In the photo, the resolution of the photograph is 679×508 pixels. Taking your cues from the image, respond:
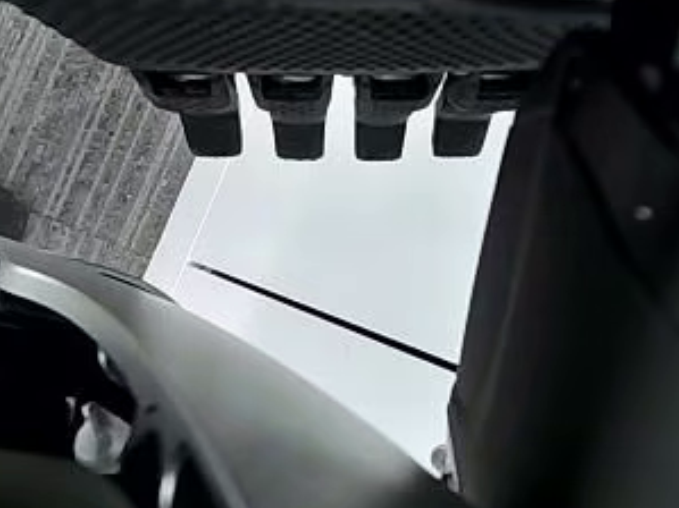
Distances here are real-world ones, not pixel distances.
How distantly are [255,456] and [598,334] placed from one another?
32mm

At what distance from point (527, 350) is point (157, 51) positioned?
54 millimetres

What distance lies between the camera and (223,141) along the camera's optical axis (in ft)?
0.453

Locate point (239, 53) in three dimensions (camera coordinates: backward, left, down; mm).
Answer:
(-82, 12, -24)

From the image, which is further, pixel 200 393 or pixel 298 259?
pixel 298 259

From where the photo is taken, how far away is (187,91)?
0.376 ft

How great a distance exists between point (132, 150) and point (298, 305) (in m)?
0.290

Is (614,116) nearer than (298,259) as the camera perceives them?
Yes

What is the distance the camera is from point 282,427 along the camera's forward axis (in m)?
0.066

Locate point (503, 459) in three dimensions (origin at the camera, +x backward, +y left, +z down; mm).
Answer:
(-66, -17, 21)

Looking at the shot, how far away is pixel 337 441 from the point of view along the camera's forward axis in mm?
66

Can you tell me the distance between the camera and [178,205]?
635mm

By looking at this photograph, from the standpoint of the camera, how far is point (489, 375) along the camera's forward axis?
0.069m

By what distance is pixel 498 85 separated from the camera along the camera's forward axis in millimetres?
102

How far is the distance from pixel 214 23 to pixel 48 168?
56.5 centimetres

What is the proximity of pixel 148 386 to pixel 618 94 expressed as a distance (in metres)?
0.054

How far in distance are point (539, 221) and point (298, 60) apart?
0.126 ft

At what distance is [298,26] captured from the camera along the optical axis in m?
0.073

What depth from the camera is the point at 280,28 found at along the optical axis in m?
0.074

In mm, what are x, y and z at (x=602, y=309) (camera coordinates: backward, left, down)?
(-55, -22, 5)
